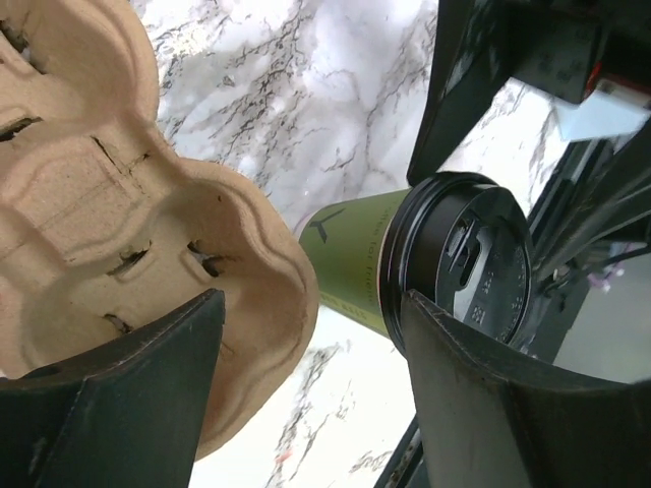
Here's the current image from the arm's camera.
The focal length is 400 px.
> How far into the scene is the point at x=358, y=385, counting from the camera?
11.3 inches
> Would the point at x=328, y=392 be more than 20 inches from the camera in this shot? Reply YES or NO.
NO
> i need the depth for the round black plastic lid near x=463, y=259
6.2 inches
